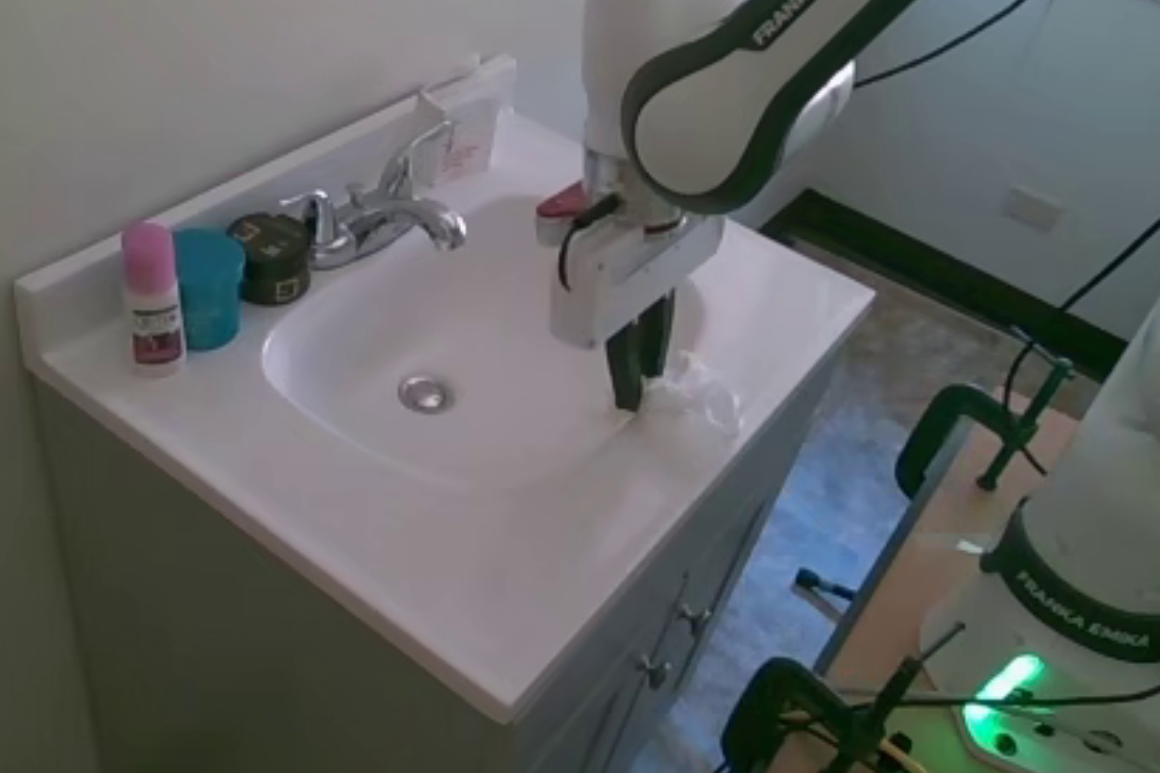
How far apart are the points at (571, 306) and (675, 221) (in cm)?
10.4
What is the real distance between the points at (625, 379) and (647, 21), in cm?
28.4
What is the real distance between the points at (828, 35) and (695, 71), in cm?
7.4
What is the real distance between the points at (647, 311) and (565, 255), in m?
0.15
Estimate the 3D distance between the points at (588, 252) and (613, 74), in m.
0.12
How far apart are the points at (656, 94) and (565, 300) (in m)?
0.18
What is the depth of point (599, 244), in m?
0.76
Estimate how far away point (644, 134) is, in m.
0.65
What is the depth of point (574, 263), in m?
0.77
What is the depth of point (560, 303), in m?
0.79
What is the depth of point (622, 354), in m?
0.86
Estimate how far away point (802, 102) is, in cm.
60.8
